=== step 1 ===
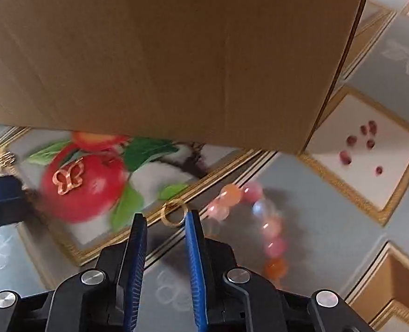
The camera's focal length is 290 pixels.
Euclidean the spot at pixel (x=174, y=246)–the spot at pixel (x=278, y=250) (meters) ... 0.04
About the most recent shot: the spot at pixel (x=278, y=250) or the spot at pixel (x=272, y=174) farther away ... spot at pixel (x=272, y=174)
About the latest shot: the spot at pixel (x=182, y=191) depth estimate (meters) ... 0.14
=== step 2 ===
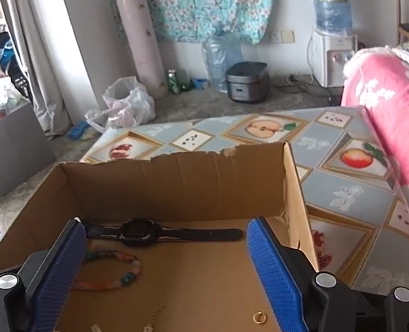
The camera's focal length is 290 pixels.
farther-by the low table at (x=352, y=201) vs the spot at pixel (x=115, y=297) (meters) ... 0.06
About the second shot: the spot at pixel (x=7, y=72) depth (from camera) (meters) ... 1.55
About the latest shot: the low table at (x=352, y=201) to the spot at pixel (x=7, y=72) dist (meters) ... 2.07
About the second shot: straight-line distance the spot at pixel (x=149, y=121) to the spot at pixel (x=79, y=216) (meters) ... 1.39
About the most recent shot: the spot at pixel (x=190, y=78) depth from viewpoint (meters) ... 2.07
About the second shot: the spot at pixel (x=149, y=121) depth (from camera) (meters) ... 1.72
